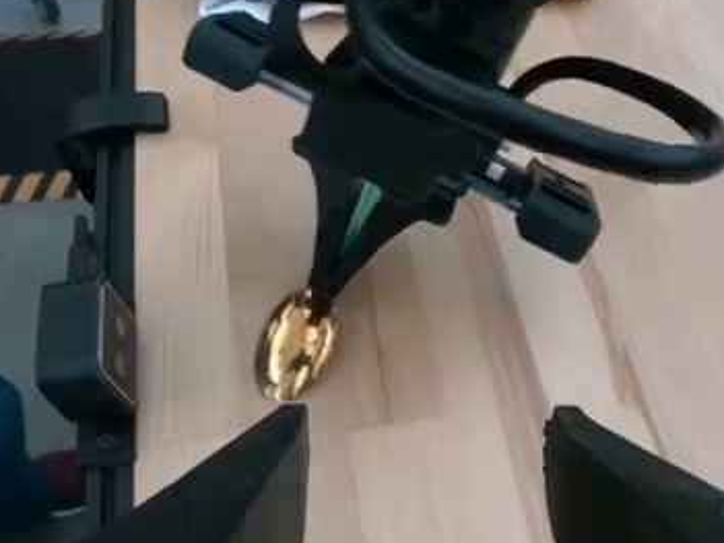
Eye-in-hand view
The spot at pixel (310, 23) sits 0.434 m from the camera.
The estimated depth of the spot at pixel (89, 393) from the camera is 0.256 m.
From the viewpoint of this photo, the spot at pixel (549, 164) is 0.384 m away.
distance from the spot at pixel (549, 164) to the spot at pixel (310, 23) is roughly 0.178 m
